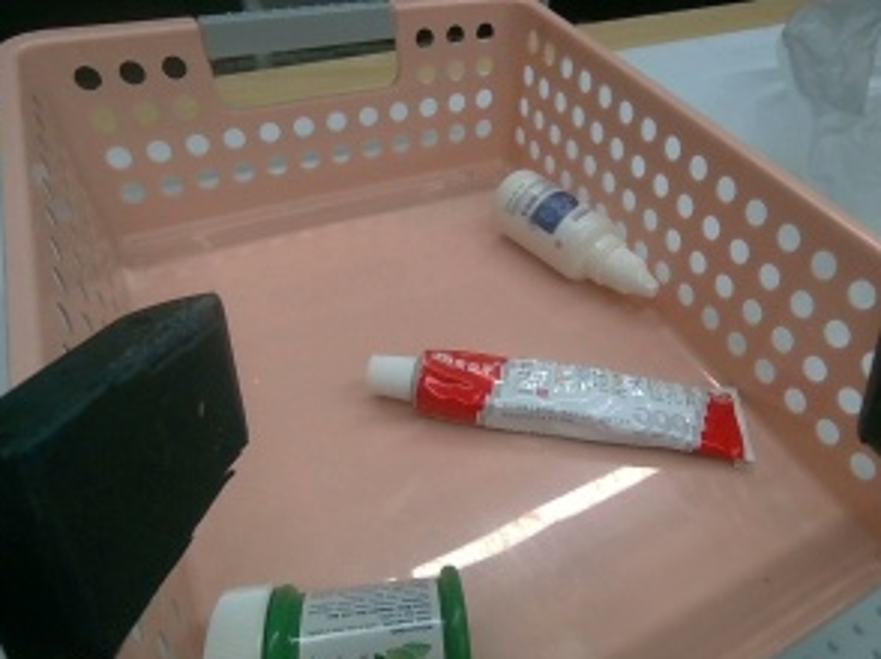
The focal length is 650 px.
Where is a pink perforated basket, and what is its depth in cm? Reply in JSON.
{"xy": [651, 561], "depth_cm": 19.8}
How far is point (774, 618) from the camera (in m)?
0.188
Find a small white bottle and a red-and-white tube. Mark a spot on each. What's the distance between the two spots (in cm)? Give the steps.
Small white bottle: at (555, 226), depth ≈ 27.1 cm
Red-and-white tube: at (468, 387), depth ≈ 22.0 cm
Offset across the image ≈ 7.3 cm
Depth offset = 27.1 − 22.0 = 5.1 cm
Total distance = √(offset across the image² + depth offset²) = √(7.3² + 5.1²) = 8.9 cm
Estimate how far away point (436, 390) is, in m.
0.219
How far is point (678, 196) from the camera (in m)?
0.244
